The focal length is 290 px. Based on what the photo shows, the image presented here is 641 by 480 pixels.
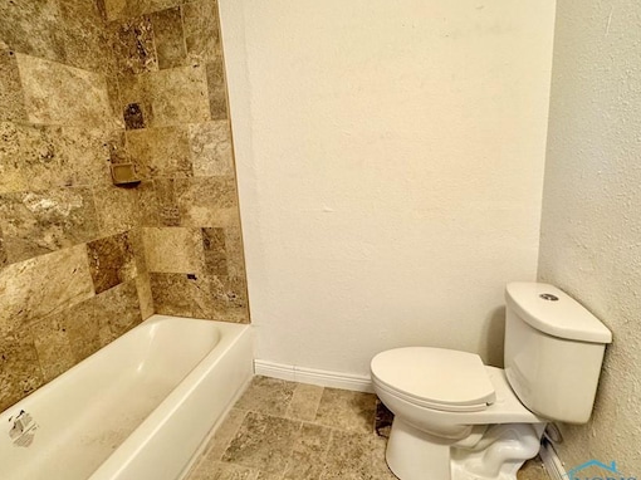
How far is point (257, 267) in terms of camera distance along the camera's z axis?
1.57 meters

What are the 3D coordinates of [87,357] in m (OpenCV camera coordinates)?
(-1.17, 0.58, 1.40)

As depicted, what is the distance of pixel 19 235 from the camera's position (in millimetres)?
1092

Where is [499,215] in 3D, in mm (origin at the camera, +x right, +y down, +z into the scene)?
(741, -115, 1269)

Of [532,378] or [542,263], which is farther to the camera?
[542,263]

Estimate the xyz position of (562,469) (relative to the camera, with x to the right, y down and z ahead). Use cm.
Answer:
(84, 80, 116)

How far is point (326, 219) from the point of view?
1418 millimetres

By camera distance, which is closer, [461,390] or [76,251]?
[461,390]

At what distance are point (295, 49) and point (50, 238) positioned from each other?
139 cm

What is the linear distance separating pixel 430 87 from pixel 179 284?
5.45 ft

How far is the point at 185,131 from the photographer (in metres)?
1.43

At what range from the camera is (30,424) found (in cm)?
114

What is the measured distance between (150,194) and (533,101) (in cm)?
187

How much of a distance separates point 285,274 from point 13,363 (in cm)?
117

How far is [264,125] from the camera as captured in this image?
1.36 meters

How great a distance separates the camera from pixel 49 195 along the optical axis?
1.18 meters

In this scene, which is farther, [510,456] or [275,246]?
[275,246]

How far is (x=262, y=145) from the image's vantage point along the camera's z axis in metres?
1.39

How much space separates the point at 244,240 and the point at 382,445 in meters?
1.12

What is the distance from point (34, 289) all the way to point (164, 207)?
0.66 metres

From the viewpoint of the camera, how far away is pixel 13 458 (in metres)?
1.08
